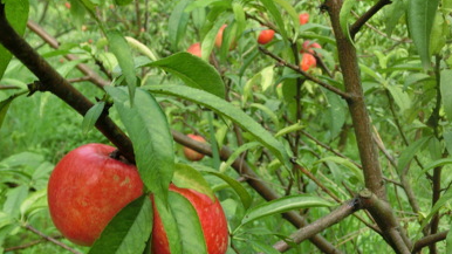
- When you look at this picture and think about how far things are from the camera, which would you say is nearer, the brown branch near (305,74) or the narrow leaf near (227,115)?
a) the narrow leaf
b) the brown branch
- a
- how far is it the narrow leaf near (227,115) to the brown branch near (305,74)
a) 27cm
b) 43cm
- b
